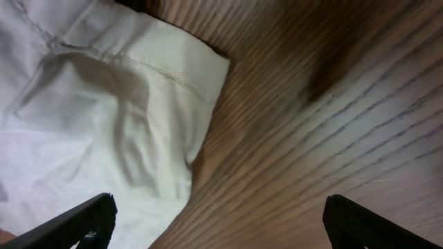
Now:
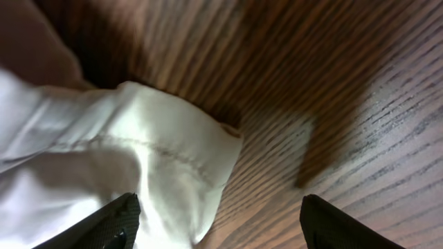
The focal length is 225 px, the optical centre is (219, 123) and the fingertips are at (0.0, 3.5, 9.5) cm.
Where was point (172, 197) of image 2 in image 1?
[171, 114]
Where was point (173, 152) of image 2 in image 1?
[175, 77]
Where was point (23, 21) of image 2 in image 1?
out of view
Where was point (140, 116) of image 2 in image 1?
[152, 44]
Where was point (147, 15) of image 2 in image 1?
out of view
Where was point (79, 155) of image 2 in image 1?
[105, 65]
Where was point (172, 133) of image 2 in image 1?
[176, 61]
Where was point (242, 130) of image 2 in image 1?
[230, 57]
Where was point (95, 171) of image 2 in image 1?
[114, 79]
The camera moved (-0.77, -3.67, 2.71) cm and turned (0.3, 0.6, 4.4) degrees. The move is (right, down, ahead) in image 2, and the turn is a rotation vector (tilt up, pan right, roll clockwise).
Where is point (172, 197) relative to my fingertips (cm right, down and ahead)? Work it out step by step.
In image 1: (171, 114)
Lens distortion: small
Without the rotation = (171, 114) rotated by (-0.3, -0.6, -4.4) degrees = (168, 119)
Parallax in y = 119 - 197 = -78 px
Pixels from centre = 119 - 123 = -4 px
Depth = (focal length * move down - pixels from centre * move ahead) / parallax = (225 * (-3.67) - (-4) * 2.71) / (-78) = (-825.75 - (-10.84)) / (-78) = -814.91 / (-78) = 10.4 cm
Right of the camera = (x - centre x) * depth / focal length = (172 - 219) * 10.4 / 225 = -2.2 cm
Down from the camera = (y - centre y) * depth / focal length = (197 - 123) * 10.4 / 225 = 3.4 cm
Offset = (right, down, depth) - fingertips = (-2.2, 3.4, 10.4) - (0.0, 3.5, 9.5) = (-2.2, -0.1, 0.9) cm
Would closing now pinch that exact spot? maybe
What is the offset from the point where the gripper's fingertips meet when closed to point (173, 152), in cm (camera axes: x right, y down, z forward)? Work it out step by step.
In image 1: (175, 77)
Lens distortion: small
Without the rotation = (175, 77) rotated by (-0.3, -0.6, -4.4) degrees = (169, 82)
Parallax in y = 82 - 152 = -70 px
Pixels from centre = 82 - 123 = -41 px
Depth = (focal length * move down - pixels from centre * move ahead) / parallax = (225 * (-3.67) - (-41) * 2.71) / (-70) = (-825.75 - (-111.11)) / (-70) = -714.64 / (-70) = 10.2 cm
Right of the camera = (x - centre x) * depth / focal length = (173 - 219) * 10.2 / 225 = -2.1 cm
Down from the camera = (y - centre y) * depth / focal length = (152 - 123) * 10.2 / 225 = 1.3 cm
Offset = (right, down, depth) - fingertips = (-2.1, 1.3, 10.2) - (0.0, 3.5, 9.5) = (-2.1, -2.2, 0.7) cm
Would closing now pinch that exact spot? no
